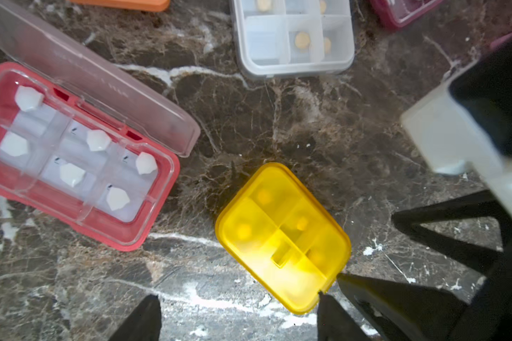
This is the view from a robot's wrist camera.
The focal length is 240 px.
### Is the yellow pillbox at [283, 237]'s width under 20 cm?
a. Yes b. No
a.

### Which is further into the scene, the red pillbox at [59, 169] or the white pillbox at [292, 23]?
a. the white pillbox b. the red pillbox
a.

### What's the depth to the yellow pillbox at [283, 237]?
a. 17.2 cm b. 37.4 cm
a.

